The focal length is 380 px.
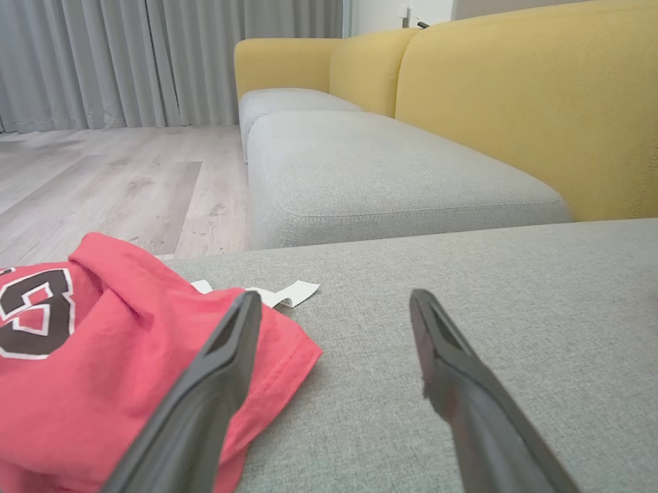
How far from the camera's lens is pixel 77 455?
0.13m

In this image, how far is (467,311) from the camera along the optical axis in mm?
264

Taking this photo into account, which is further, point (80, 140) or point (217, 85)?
point (217, 85)

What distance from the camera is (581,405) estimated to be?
0.620 feet

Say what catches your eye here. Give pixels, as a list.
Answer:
- jersey (35, 363)

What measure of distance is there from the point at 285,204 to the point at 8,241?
118.2cm

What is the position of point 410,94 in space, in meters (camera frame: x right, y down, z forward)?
(0.309, -0.570, 1.436)

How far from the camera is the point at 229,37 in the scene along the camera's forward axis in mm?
3170

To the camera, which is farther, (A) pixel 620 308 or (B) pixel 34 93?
(B) pixel 34 93

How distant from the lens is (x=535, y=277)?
1.010 feet

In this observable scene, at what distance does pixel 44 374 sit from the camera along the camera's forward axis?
15.0cm

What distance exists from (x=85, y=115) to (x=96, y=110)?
100 mm

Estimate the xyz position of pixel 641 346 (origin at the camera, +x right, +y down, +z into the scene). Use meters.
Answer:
(0.202, 0.064, 0.229)

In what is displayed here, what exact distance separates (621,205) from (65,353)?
2.694 feet

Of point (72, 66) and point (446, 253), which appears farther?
point (72, 66)

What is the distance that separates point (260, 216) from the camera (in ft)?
2.25

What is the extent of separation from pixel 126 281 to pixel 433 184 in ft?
1.80

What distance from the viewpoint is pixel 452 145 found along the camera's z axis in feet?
3.17
